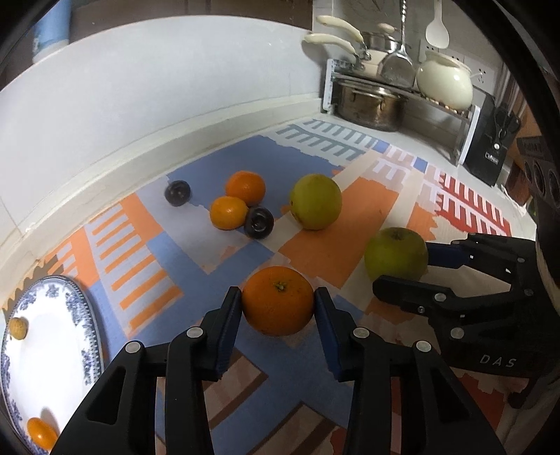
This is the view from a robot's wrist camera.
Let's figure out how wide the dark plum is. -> Around 2.5 cm, I'd say.
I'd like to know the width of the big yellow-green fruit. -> About 4.7 cm, judging by the image.
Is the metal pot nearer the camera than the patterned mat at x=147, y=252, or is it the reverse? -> the patterned mat
